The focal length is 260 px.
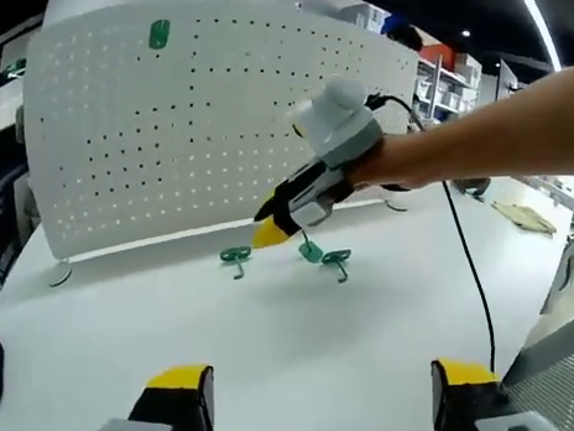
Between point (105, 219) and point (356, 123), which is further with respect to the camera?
point (105, 219)

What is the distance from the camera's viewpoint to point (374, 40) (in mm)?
395

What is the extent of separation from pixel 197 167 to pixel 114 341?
261 mm

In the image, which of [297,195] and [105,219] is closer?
[297,195]

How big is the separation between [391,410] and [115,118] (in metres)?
0.457

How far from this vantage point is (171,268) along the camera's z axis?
1.091ft

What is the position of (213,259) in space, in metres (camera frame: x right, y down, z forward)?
(-0.105, 0.060, 0.357)

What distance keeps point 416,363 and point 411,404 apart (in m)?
0.049

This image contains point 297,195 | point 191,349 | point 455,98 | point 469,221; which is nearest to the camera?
point 191,349

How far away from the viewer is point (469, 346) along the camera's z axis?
0.711 ft

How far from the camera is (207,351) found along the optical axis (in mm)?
220

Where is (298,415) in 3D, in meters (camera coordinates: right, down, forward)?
(0.005, 0.159, 0.165)

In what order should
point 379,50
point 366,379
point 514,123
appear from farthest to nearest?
1. point 379,50
2. point 366,379
3. point 514,123

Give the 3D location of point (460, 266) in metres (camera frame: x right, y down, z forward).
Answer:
(0.289, 0.080, 0.362)

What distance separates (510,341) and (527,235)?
49.0cm

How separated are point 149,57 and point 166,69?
34mm

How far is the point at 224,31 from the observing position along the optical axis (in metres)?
0.297

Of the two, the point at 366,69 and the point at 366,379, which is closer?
the point at 366,379

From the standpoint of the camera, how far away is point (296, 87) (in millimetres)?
384

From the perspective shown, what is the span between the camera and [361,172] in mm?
238

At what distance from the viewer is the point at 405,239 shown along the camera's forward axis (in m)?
0.435

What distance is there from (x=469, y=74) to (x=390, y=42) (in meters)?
4.687

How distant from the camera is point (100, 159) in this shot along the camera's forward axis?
11.65 inches
